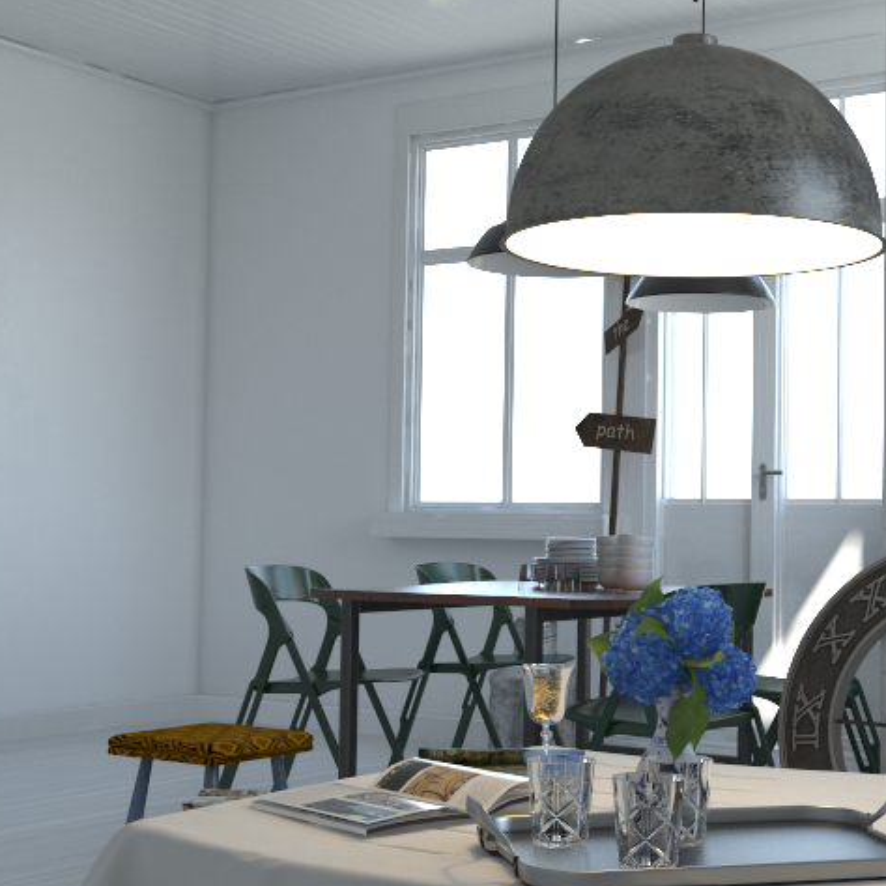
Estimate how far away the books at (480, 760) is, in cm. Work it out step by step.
Opposite edges: (418, 757), (526, 757)
Real span ≈ 18.8 cm
Span in the image = 526 − 418 = 108 px
Focal length ≈ 1660 px
Distance = focal length × real span / span in the image = 1660 × 18.8 / 108 = 289.0 cm
